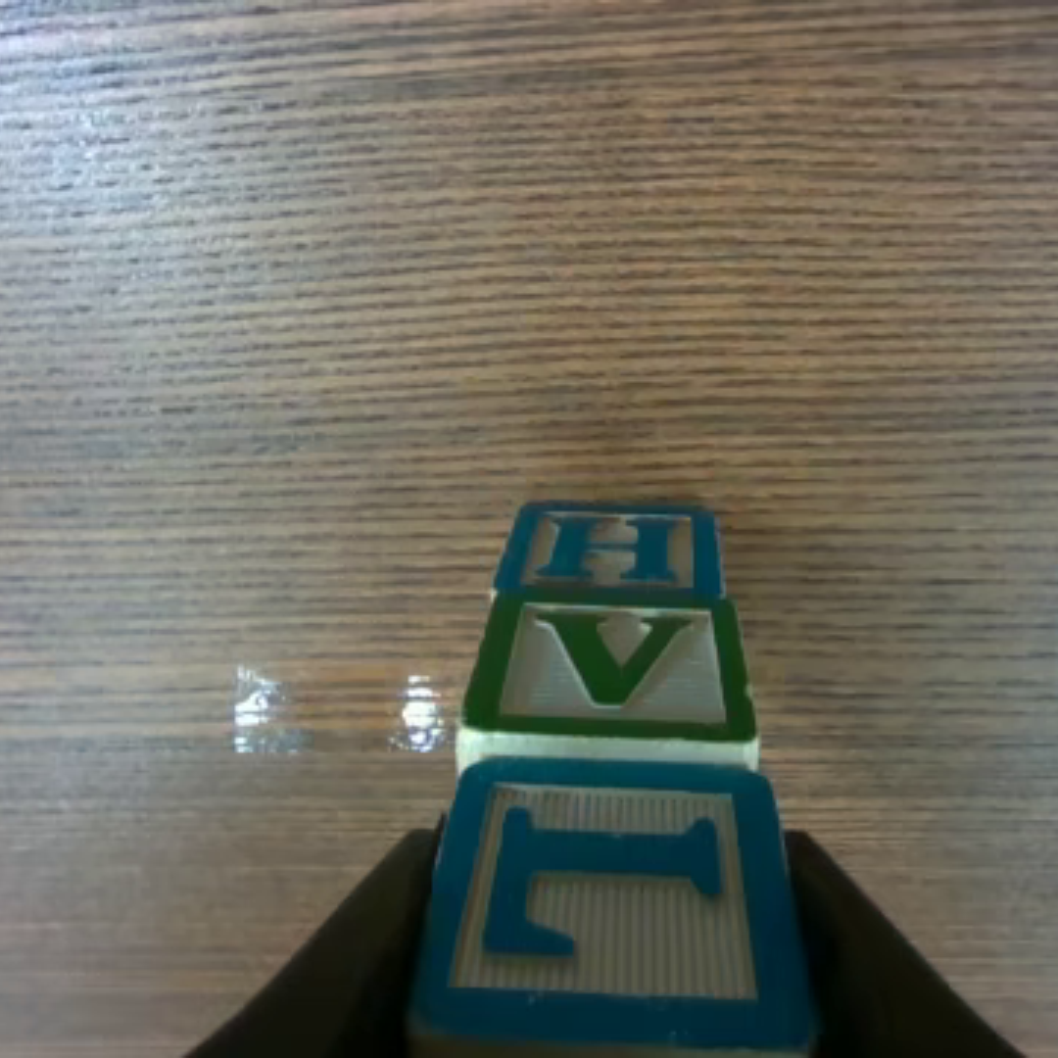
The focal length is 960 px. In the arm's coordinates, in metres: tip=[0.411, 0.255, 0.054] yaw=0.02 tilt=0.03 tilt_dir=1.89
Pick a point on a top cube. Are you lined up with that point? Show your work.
Top cube: at (630, 548)
Where the gripper would land: (616, 588)
Gap right in the picture ~ 0.002 m
Gap up in the picture ~ 0.016 m
Picture right, in the arm's axes = (cos(yaw), sin(yaw)) = (cos(0.02), sin(0.02)) = (1.000, 0.020)
Picture up, in the arm's axes = (-sin(yaw), cos(yaw)) = (-0.020, 1.000)
Move = gap right * picture right + gap up * picture up = 0.002 * (1.000, 0.020) + 0.016 * (-0.020, 1.000) = (0.002, 0.016) m
Goal = tip + move = (0.411, 0.255) + (0.002, 0.016) = (0.413, 0.271) m
Distance to move = sqrt(0.002**2 + 0.016**2) = 0.016 m
Lined up (within 0.02 m)? 0.016 < 0.02, so yes
